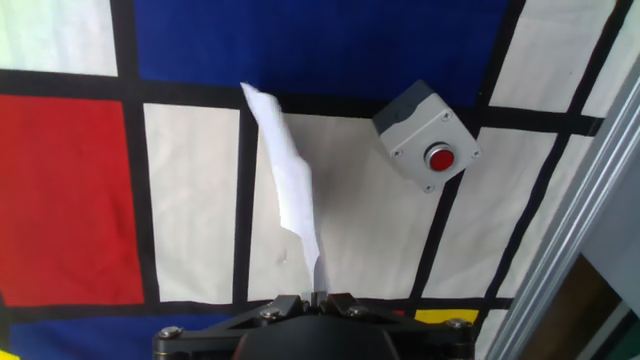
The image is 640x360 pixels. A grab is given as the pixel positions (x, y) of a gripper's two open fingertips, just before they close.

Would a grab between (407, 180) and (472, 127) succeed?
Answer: Yes

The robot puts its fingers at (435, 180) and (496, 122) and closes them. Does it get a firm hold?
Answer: No

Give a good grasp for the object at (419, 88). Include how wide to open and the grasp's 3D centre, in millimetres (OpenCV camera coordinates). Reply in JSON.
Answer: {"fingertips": [[397, 171], [468, 118]], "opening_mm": 90, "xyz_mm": [114, -31, 472]}

